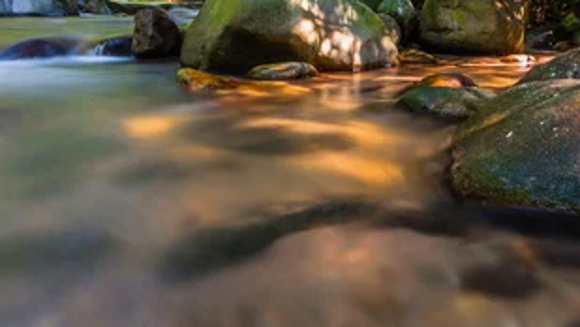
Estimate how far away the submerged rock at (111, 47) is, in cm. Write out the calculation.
Opposite edges: (94, 49), (132, 49)
Actual size ≈ 38.8 cm
Size in pixels = 132 - 94 = 38 px
Focal length ≈ 500 px
Depth = focal length · actual size / size in pixels = 500 · 38.8 / 38 = 510.5 cm
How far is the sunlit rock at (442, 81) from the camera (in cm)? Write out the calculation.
Opposite edges: (416, 84), (476, 86)
Actual size ≈ 35.7 cm
Size in pixels = √((476 - 416)² + (86 - 84)²) = 60 px
Depth = focal length · actual size / size in pixels = 500 · 35.7 / 60 = 297.5 cm
